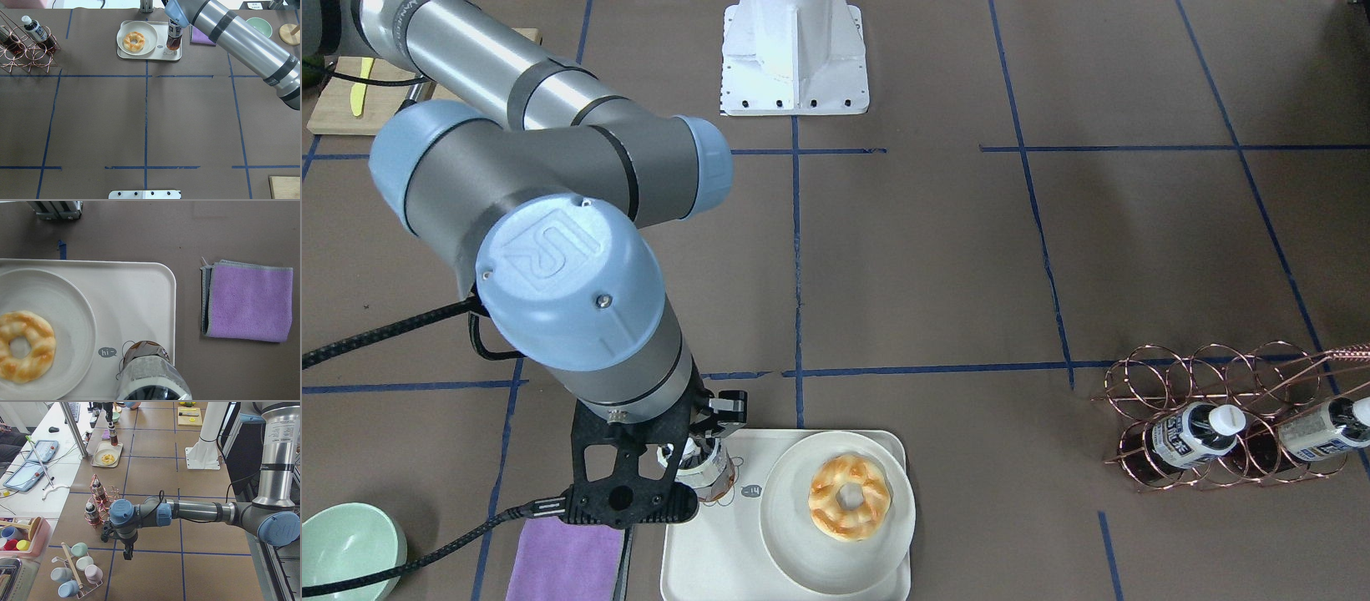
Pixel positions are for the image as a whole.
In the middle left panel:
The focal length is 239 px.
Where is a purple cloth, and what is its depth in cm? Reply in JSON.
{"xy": [246, 300], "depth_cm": 36.9}
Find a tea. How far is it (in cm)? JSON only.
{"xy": [152, 390], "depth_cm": 18.3}
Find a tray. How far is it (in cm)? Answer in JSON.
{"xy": [129, 300], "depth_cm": 37.6}
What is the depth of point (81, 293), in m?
0.374
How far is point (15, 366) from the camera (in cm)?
34.3
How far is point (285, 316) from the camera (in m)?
0.366
